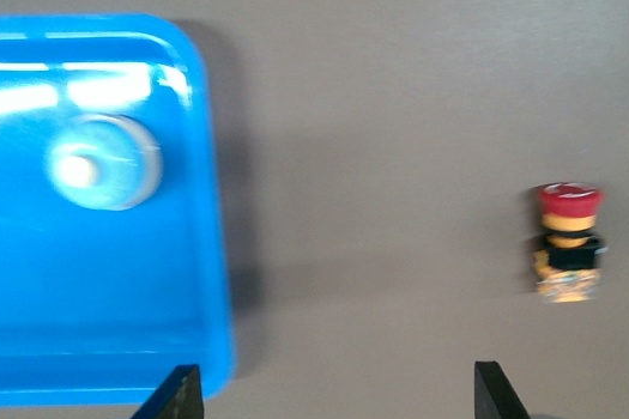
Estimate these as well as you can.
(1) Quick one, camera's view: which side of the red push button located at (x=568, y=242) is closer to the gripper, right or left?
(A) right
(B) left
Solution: (B) left
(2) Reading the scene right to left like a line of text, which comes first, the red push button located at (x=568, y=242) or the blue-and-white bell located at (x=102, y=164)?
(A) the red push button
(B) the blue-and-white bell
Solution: (A) the red push button
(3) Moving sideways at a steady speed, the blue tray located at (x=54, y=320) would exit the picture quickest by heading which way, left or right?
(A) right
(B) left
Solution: (B) left
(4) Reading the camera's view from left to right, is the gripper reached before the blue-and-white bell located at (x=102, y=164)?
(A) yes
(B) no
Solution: (B) no
